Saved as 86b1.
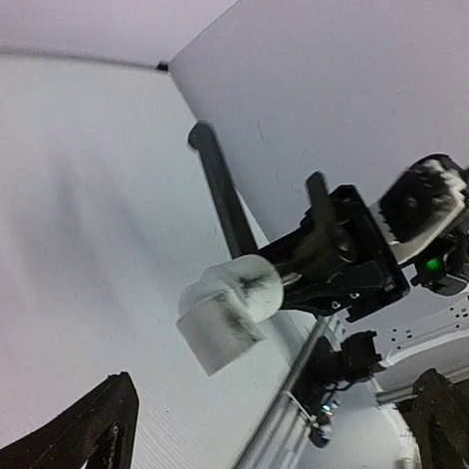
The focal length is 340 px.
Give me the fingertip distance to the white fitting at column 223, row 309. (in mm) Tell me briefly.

About 75 mm straight-line.

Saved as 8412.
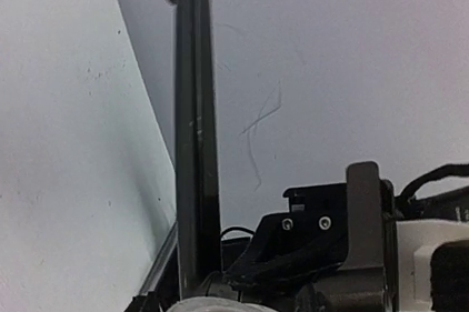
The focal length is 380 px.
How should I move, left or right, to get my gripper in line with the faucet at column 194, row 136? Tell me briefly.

Looks like left.

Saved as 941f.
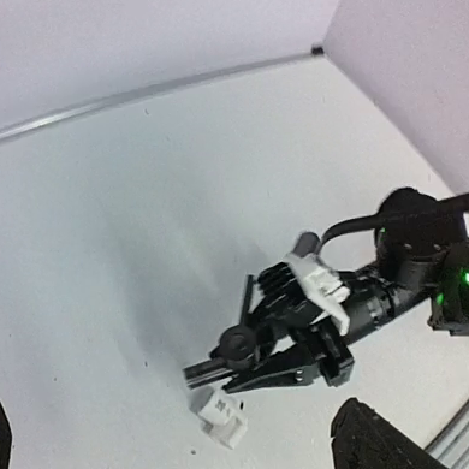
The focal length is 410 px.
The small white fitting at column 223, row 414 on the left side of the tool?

Nope.

